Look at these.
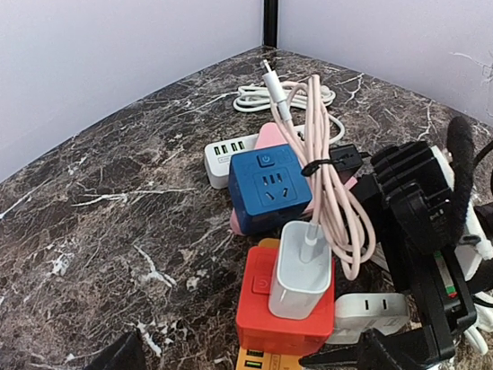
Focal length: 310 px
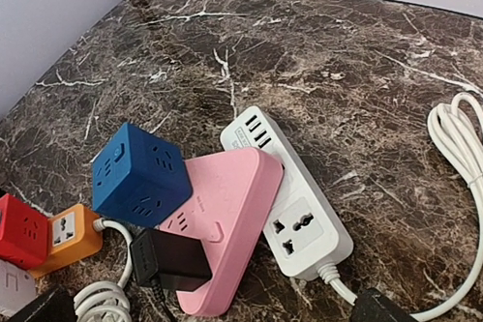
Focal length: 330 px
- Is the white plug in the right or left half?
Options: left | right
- left
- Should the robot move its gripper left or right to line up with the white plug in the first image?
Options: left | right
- right
